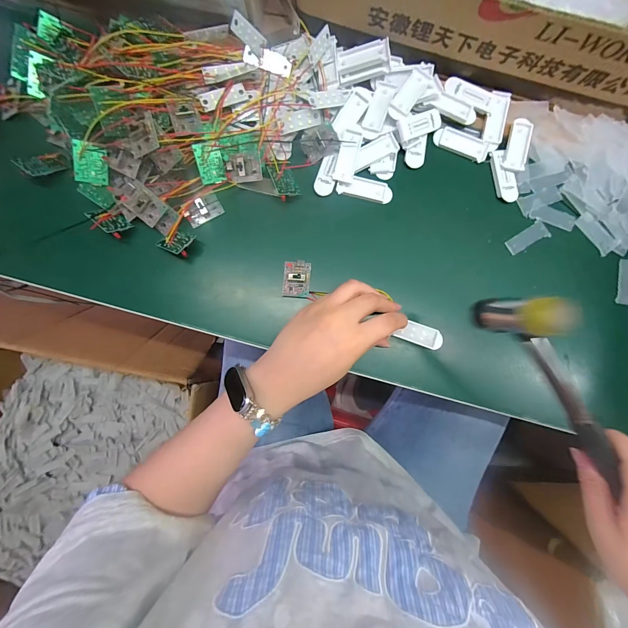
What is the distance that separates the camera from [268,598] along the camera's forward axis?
175 millimetres

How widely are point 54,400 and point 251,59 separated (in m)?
0.934

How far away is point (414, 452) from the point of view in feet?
1.476

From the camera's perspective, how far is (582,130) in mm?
321

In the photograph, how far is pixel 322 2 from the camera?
0.284 meters

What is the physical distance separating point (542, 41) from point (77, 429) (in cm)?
113.3

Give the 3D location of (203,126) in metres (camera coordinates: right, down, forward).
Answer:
(-0.104, -0.177, 0.289)

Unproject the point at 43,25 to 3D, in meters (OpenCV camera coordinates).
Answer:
(-0.257, -0.275, 0.291)

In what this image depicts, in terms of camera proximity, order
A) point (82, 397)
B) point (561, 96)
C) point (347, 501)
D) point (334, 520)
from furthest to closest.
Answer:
point (82, 397), point (561, 96), point (347, 501), point (334, 520)

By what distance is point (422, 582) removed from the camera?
0.678ft

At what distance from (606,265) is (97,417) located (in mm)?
1092

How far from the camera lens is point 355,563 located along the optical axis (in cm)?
20.9

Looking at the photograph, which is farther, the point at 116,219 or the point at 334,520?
the point at 116,219

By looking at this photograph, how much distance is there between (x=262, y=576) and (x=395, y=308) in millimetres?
225

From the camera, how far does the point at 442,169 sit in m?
0.323

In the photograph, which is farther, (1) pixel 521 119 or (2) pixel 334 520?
(1) pixel 521 119

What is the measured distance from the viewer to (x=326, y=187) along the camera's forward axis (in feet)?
1.022

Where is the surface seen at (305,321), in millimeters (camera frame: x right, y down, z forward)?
(-8, 7, 275)

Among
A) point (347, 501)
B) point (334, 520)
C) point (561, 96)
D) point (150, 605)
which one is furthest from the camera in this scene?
point (561, 96)

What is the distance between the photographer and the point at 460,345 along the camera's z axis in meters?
0.329

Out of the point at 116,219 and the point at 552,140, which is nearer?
the point at 116,219

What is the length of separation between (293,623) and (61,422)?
0.914 metres

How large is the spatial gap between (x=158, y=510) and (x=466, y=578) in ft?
0.787
